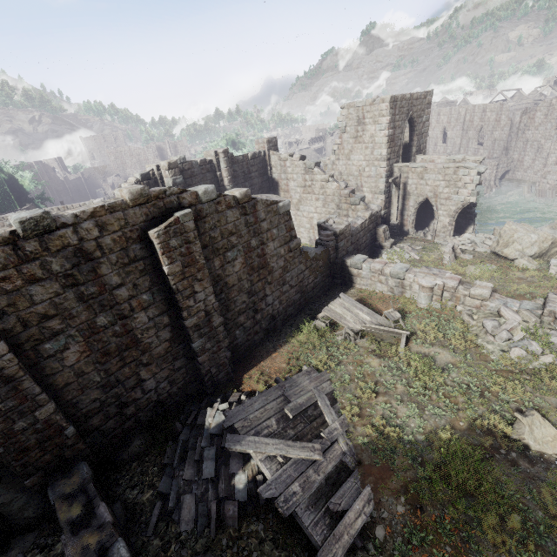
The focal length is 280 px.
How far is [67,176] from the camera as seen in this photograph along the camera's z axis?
6750 cm

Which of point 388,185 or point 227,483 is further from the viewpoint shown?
point 388,185

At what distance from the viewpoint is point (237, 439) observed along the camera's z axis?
711 centimetres

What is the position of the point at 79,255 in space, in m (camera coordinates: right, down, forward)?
(-4.83, -0.56, 6.77)

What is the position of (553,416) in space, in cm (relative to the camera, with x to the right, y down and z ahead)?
(770, 385, 778)

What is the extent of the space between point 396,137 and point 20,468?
2554 cm

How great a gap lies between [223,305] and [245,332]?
6.58 ft

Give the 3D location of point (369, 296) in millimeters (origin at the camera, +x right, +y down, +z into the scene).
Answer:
(4840, 949, 14820)

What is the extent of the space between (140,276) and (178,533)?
6.61 metres

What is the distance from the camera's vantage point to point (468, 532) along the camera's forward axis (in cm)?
598

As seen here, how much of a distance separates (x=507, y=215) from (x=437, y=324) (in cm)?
2848

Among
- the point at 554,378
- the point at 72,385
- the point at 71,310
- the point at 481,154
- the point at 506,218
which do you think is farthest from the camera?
the point at 481,154

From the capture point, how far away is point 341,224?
15.7 metres

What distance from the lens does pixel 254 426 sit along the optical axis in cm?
764

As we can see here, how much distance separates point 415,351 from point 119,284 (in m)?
10.5

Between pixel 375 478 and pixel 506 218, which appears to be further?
pixel 506 218

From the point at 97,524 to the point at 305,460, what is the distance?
4.86 meters

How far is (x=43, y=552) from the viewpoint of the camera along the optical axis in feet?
23.0

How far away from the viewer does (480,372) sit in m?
9.48

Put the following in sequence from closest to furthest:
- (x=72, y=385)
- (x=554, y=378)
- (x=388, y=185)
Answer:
(x=72, y=385)
(x=554, y=378)
(x=388, y=185)

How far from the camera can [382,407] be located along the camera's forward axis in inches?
350

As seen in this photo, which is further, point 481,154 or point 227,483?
point 481,154

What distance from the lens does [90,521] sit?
20.4ft
